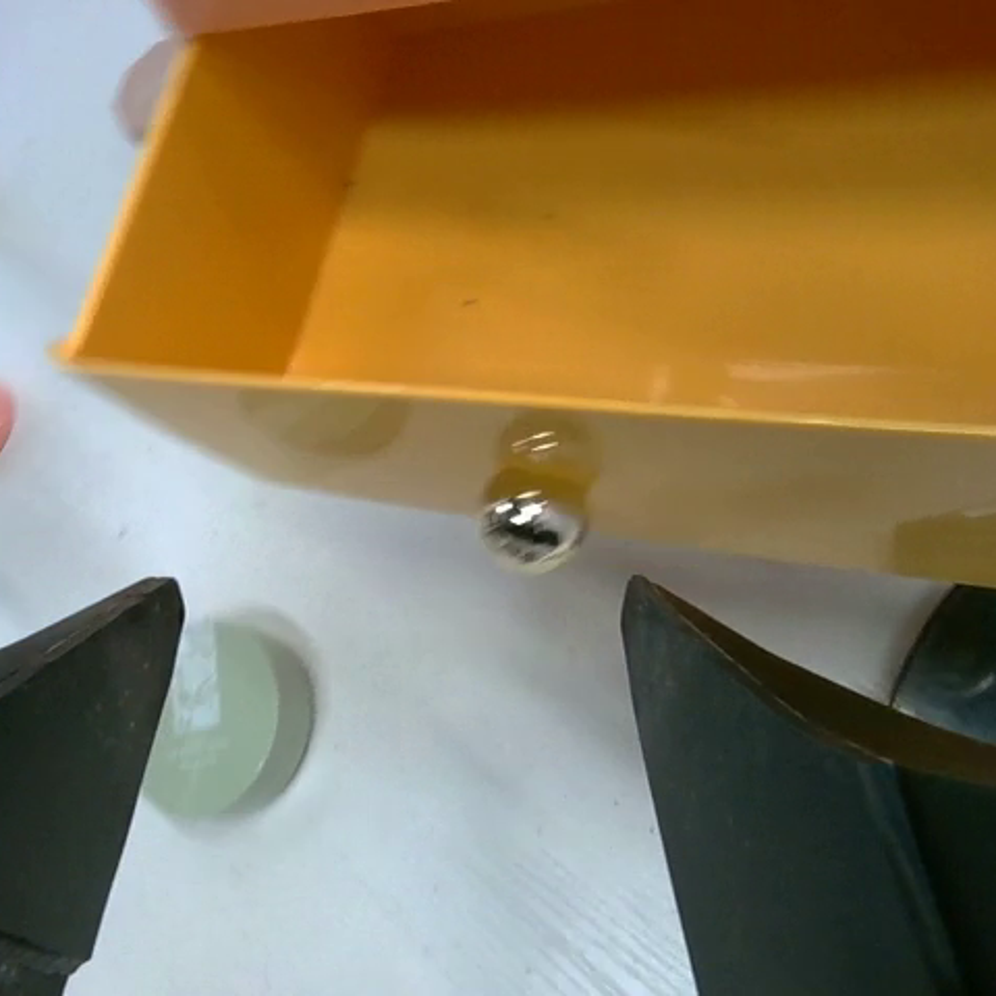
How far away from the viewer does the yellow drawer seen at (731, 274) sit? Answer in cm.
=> around 20 centimeters
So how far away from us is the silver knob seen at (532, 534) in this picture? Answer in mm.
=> around 161 millimeters
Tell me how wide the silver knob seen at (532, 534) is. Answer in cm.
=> around 2 centimeters
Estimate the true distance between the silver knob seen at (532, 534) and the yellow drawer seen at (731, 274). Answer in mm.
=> around 93 millimeters
